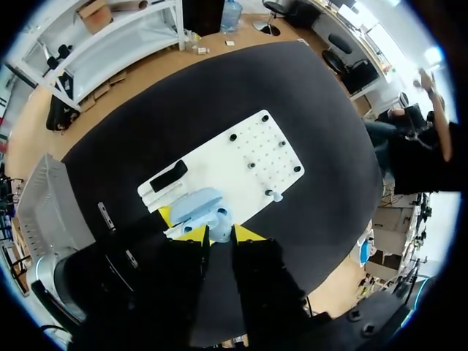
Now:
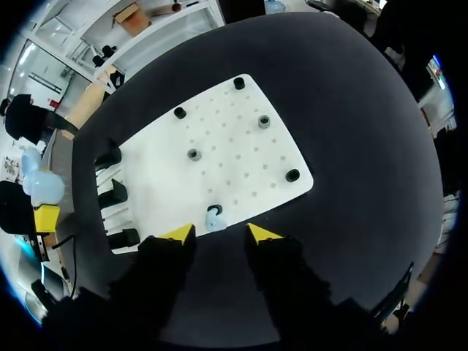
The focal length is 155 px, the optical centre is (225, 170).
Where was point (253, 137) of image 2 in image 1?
[277, 151]
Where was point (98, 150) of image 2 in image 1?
[131, 173]
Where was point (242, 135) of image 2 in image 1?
[271, 151]
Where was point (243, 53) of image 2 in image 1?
[256, 88]
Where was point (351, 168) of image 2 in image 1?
[318, 161]
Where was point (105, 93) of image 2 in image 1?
[53, 98]
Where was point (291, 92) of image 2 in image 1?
[288, 122]
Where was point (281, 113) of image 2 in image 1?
[286, 136]
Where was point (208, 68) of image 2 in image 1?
[235, 99]
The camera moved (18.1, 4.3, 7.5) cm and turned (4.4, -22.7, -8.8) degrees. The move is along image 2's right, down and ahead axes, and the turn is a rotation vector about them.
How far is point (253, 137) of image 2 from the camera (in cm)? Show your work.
Match in image 1: (277, 151)
Lens distortion: small
Without the rotation = (277, 151) rotated by (-4.4, 22.7, 8.8) degrees = (362, 176)
Parallax in x = 362 - 253 = 109 px
Pixels from centre = 362 - 225 = 137 px
Depth = (focal length * move right - pixels from centre * move ahead) / parallax = (155 * 18.1 - 137 * 7.5) / 109 = (2805.5 - 1027.5) / 109 = 1778 / 109 = 16.3 cm
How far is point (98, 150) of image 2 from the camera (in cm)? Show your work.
Match in image 1: (131, 173)
Lens distortion: too large to triangulate
Depth: about 22.8 cm
